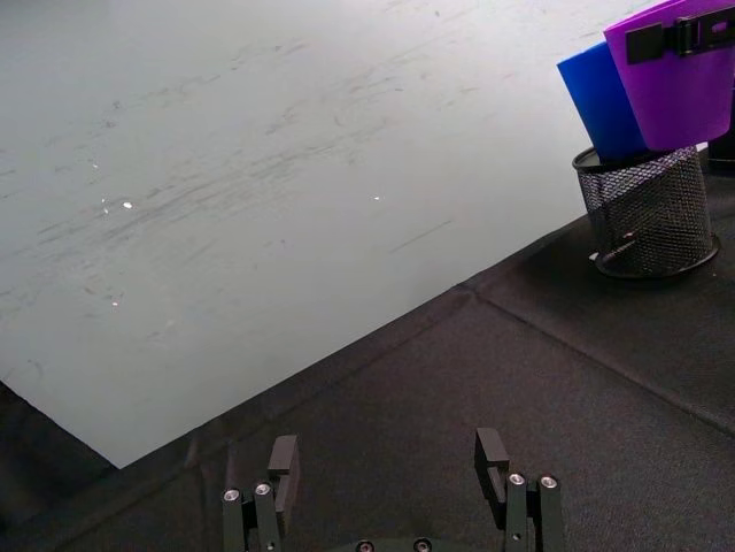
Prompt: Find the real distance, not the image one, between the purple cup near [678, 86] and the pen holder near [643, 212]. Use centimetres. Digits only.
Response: 8.7

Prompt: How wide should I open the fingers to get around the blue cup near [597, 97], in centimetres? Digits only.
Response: 3.6

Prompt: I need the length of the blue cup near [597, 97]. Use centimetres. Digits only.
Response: 8.2

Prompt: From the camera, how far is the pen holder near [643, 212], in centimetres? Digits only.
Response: 32.9

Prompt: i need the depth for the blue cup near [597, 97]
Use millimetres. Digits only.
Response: 320

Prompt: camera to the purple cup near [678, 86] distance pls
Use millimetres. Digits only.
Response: 282

